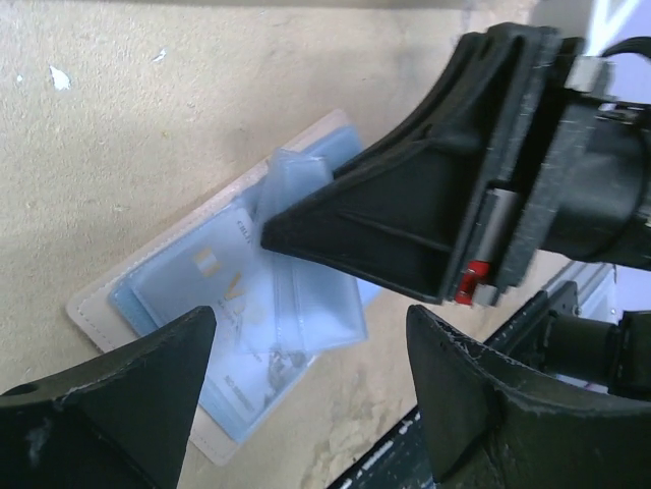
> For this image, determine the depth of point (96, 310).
14.4 cm
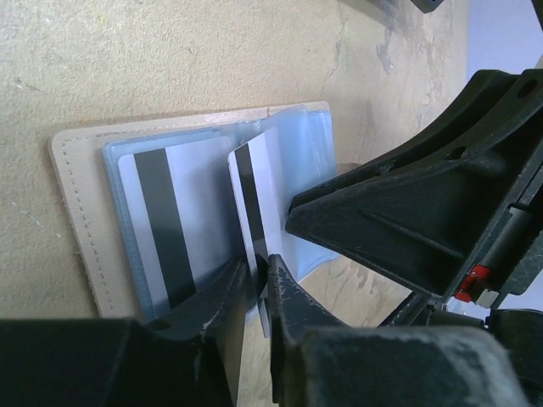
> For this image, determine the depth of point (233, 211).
14.8 cm
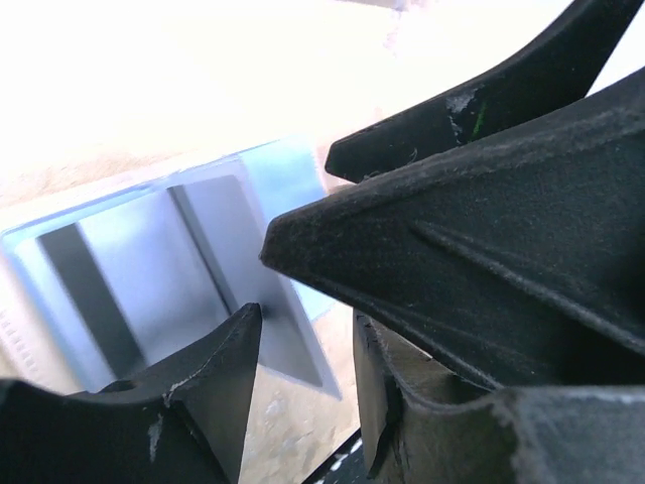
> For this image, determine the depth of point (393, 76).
28.0 cm
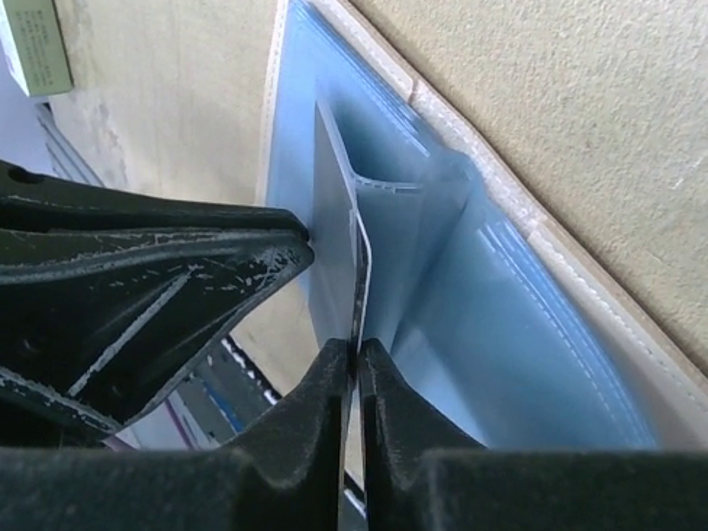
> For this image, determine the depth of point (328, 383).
10.8 cm
